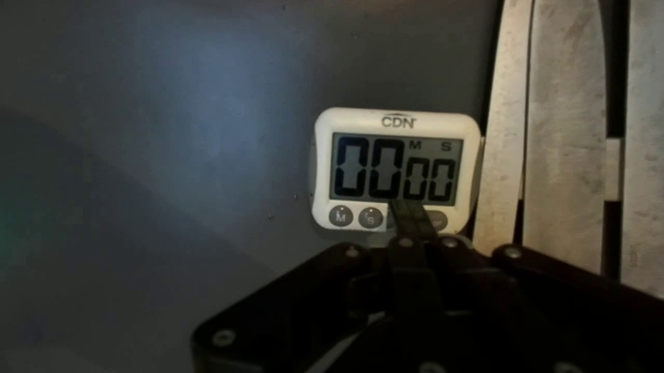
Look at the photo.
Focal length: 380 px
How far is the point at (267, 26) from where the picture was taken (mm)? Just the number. 197
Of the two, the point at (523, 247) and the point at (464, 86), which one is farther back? point at (464, 86)
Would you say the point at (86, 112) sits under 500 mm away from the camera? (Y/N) Y.
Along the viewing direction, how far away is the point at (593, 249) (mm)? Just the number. 208
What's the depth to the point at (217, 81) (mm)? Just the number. 204
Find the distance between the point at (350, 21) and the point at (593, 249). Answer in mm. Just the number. 179
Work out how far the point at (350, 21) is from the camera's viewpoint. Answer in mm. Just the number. 194
